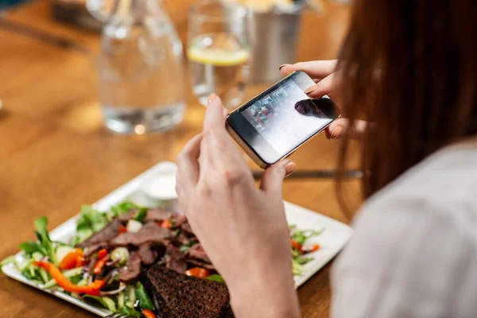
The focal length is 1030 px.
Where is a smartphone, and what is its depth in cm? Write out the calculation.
Pixel: (280, 119)
Edges: (237, 142), (327, 96)
Apparent size = √((327 - 237)² + (142 - 96)²) = 101 px
Actual size ≈ 8.8 cm
Depth = focal length × actual size / apparent size = 1030 × 8.8 / 101 = 89.7 cm
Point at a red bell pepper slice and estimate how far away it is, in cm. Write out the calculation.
Pixel: (67, 283)
Edges: (33, 264), (98, 293)
Apparent size = √((98 - 33)² + (293 - 264)²) = 71 px
Actual size ≈ 6.9 cm
Depth = focal length × actual size / apparent size = 1030 × 6.9 / 71 = 100.1 cm
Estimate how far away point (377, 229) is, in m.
0.72
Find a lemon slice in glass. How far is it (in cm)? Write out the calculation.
Pixel: (218, 56)
Edges: (187, 54), (249, 57)
Apparent size = √((249 - 187)² + (57 - 54)²) = 62 px
Actual size ≈ 7.7 cm
Depth = focal length × actual size / apparent size = 1030 × 7.7 / 62 = 127.9 cm
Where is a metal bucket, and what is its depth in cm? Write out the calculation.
Pixel: (273, 43)
Edges: (261, 82), (283, 12)
Apparent size = √((283 - 261)² + (82 - 12)²) = 73 px
Actual size ≈ 10.0 cm
Depth = focal length × actual size / apparent size = 1030 × 10.0 / 73 = 141.1 cm
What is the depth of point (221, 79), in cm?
127.3
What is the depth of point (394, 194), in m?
0.72
